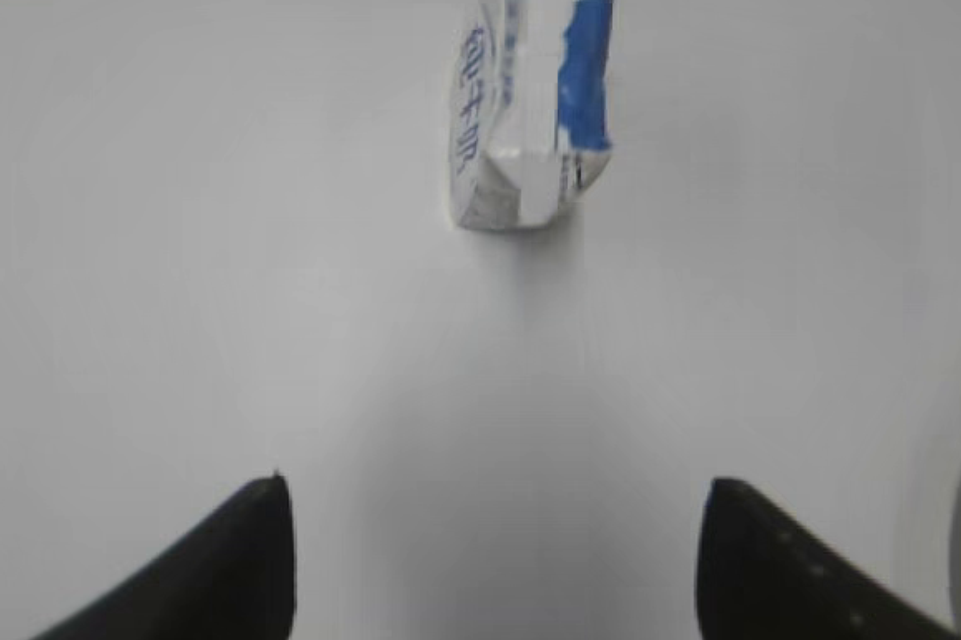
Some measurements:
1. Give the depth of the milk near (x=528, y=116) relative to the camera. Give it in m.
0.208 m
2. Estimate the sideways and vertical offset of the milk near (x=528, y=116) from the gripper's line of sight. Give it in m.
right: 0.009 m, then up: 0.050 m
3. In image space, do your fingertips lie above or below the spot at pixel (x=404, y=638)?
above
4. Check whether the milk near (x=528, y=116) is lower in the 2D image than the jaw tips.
no
